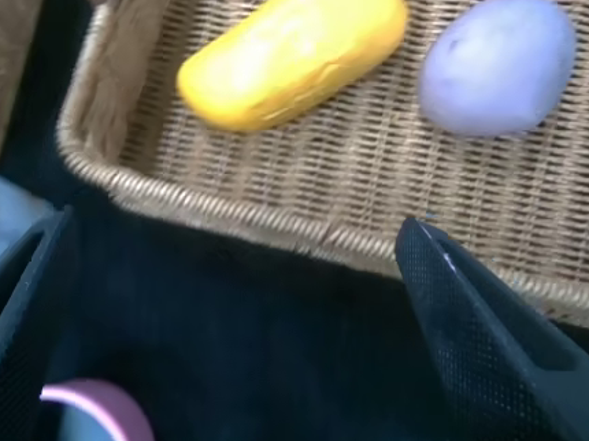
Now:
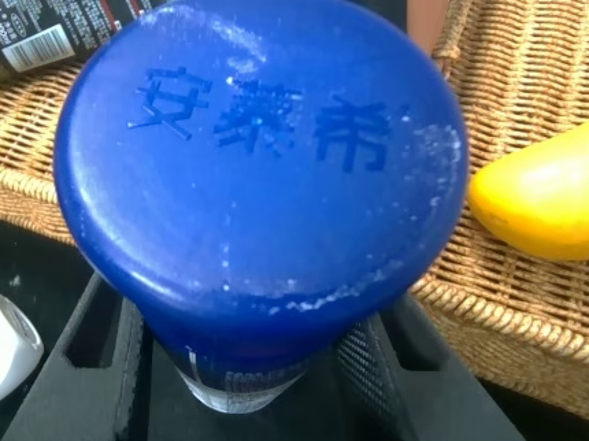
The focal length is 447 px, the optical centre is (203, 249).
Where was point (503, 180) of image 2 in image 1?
[190, 74]
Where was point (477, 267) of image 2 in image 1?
[203, 145]
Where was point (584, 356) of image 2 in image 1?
[185, 204]
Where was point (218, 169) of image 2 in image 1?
out of view
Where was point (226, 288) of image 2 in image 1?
moved
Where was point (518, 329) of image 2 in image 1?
[146, 192]
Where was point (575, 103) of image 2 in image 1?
out of view
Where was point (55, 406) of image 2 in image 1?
on the gripper
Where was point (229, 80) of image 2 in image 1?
out of view
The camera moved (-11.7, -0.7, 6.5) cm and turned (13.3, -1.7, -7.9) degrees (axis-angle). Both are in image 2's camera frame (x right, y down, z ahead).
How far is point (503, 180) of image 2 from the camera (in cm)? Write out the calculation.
In image 1: (190, 74)
Lens distortion: small
With the camera's turn undone = (190, 74) rotated by (-13.3, 1.7, 7.9) degrees = (220, 186)
Shift in x = 220 - 503 = -283 px
Pixels from centre = 220 - 203 = 17 px
Depth = (focal length * move right - pixels from centre * move ahead) / shift = (447 * (-11.7) - 17 * 6.5) / (-283) = (-5229.9 - 110.5) / (-283) = -5340.4 / (-283) = 18.9 cm
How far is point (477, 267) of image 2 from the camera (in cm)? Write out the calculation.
In image 1: (203, 145)
Lens distortion: small
With the camera's turn undone = (203, 145) rotated by (-13.3, 1.7, 7.9) degrees = (223, 252)
Shift in x = 223 - 477 = -254 px
Pixels from centre = 223 - 203 = 20 px
Depth = (focal length * move right - pixels from centre * move ahead) / shift = (447 * (-11.7) - 20 * 6.5) / (-254) = (-5229.9 - 130) / (-254) = -5359.9 / (-254) = 21.1 cm
